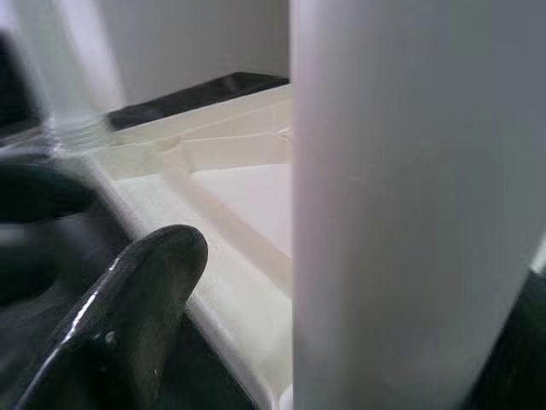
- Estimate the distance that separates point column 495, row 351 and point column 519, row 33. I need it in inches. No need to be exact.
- 2 in
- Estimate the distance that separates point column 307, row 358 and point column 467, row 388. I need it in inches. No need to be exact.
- 1 in
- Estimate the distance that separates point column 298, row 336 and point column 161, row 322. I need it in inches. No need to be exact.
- 1 in
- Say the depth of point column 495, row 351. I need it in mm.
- 60 mm
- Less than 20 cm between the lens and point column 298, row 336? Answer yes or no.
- yes
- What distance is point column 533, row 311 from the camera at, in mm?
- 57 mm
